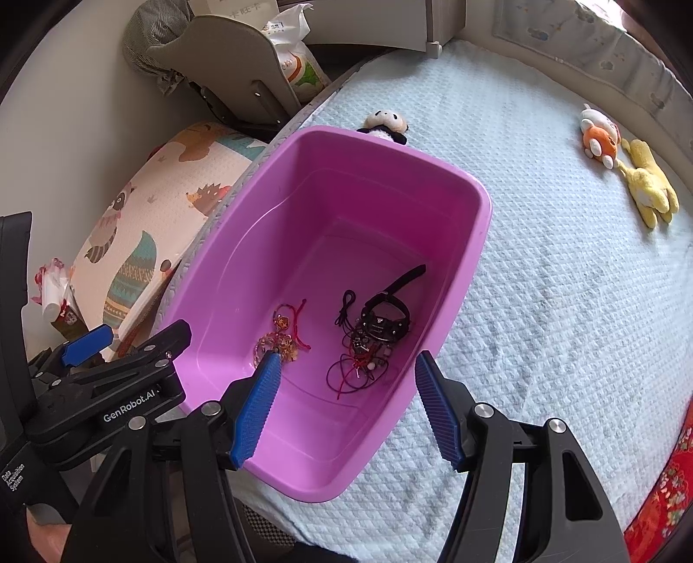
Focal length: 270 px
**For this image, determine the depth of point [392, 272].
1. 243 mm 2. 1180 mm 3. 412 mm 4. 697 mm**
3.

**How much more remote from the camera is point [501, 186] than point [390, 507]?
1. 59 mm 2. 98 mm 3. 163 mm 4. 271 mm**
2.

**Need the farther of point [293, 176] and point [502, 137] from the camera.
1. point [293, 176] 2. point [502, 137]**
2.

